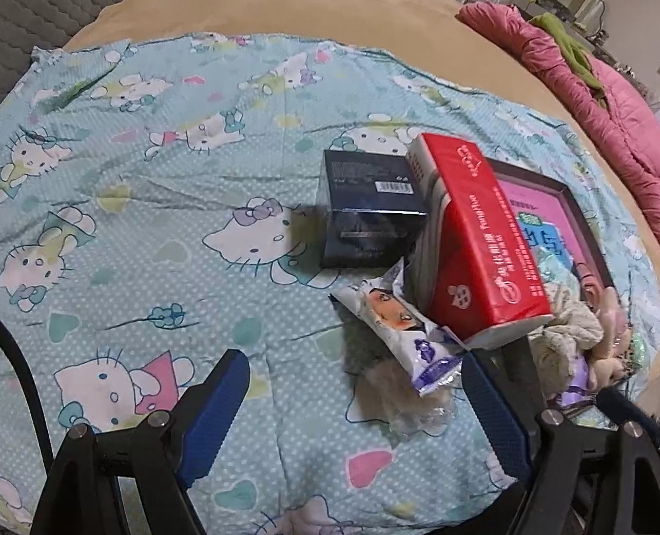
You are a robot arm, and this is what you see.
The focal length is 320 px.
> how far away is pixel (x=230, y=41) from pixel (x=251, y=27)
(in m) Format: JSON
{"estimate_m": 0.083}
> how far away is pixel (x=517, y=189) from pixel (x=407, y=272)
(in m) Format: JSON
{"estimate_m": 0.241}
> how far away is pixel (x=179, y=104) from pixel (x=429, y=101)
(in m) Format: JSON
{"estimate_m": 0.375}
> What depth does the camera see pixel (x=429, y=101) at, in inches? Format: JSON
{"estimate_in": 17.5}
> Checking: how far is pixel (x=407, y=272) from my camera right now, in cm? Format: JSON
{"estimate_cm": 26.5}
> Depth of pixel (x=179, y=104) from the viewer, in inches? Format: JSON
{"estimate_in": 12.7}
